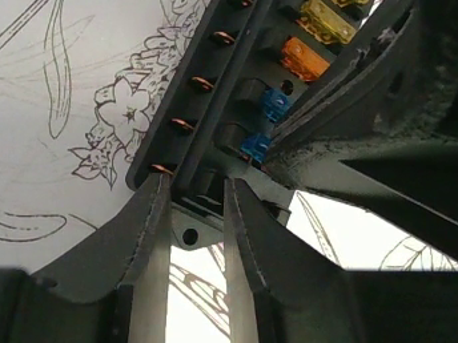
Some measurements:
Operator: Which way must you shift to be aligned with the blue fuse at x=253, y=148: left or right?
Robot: Right, as far as I can tell.
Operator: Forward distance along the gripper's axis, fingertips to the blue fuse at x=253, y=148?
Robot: 0.4 in forward.
